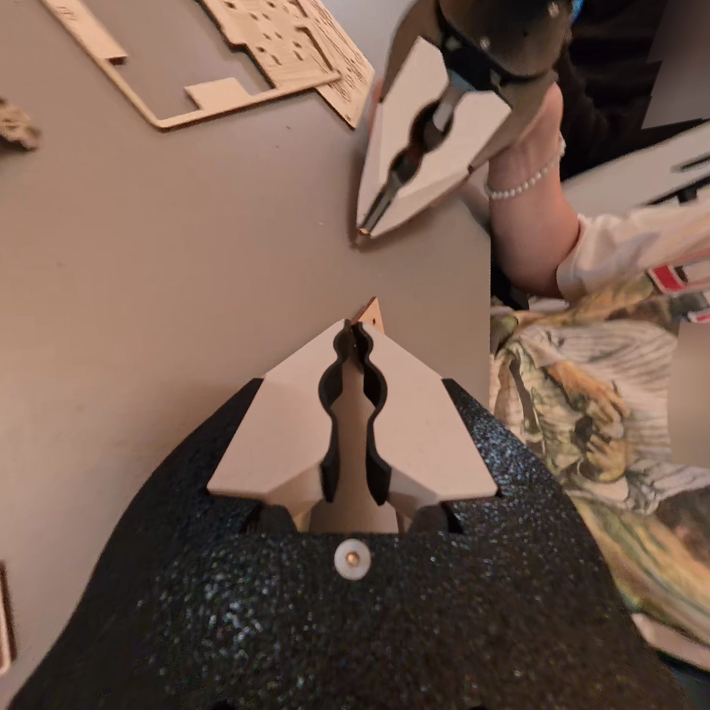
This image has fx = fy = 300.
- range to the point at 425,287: 0.24 m
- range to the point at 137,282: 0.11 m
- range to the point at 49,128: 0.10 m
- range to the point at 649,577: 0.21 m
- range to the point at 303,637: 0.04 m
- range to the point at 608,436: 0.25 m
